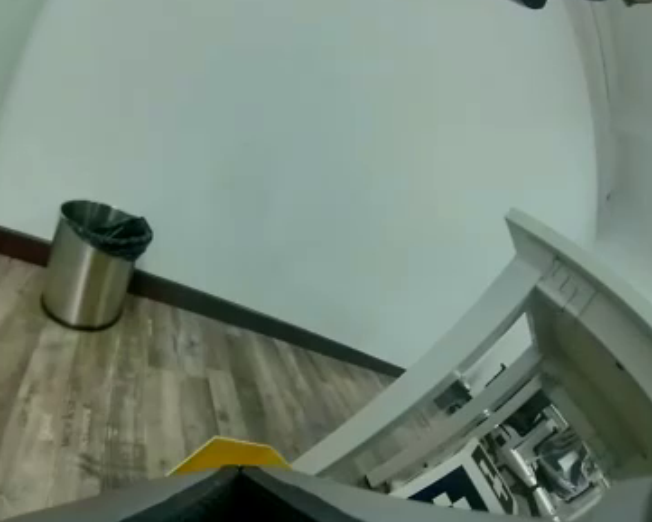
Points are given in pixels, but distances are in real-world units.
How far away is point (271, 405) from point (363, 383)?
2.698 feet

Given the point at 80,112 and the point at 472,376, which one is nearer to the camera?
the point at 80,112

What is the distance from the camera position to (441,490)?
0.132 m

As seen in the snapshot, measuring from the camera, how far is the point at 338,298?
4.318 ft

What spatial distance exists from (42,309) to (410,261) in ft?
4.982

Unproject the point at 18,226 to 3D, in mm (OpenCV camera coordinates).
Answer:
(-891, -178, 508)

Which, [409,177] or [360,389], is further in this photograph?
[360,389]

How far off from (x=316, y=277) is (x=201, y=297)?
49.5 cm

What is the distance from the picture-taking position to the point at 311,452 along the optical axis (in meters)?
0.459

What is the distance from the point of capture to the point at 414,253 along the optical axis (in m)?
1.421

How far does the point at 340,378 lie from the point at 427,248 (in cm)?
79.2

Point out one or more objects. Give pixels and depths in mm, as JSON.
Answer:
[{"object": "white wall", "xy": [289, 91], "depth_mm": 813}]

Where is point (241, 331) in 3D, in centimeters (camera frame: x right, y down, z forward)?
(-35.0, 29.2, 108.2)

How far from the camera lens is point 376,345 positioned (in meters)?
1.671

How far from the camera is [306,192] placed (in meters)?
0.993

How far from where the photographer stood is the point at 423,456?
2.629 feet

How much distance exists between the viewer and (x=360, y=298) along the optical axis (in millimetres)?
1389

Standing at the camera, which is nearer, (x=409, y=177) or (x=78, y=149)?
(x=78, y=149)
